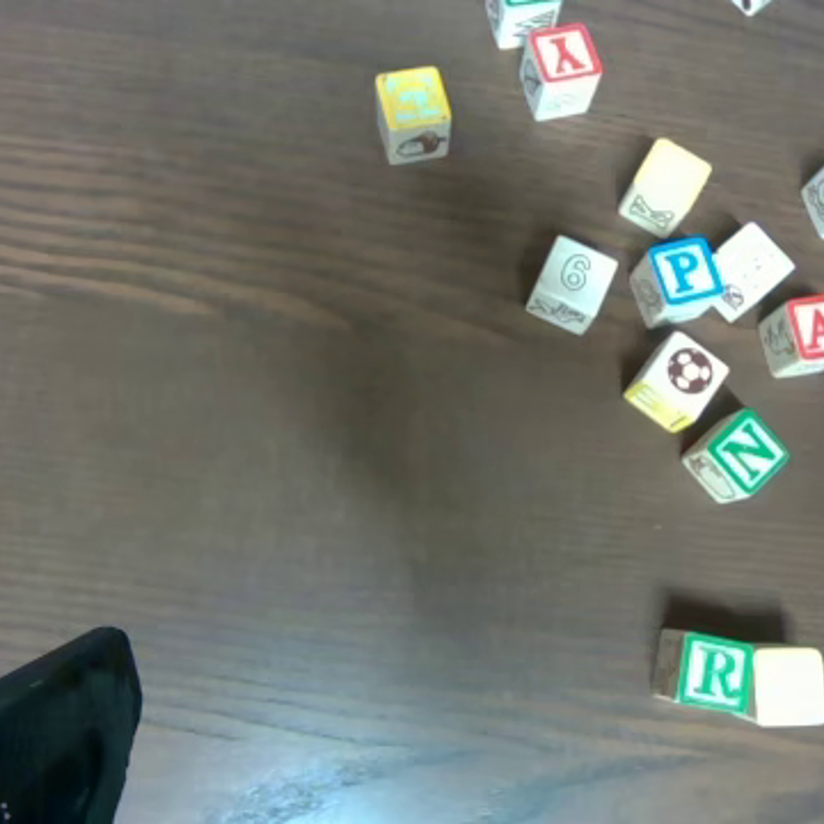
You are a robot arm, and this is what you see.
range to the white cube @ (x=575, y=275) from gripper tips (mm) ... 257
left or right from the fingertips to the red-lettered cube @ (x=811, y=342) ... right
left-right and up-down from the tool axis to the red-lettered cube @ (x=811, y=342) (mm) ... right: 145; down: 48
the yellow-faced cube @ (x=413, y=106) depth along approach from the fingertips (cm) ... 29.7
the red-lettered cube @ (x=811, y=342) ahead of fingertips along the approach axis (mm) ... 248
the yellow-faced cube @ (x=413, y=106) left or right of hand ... left
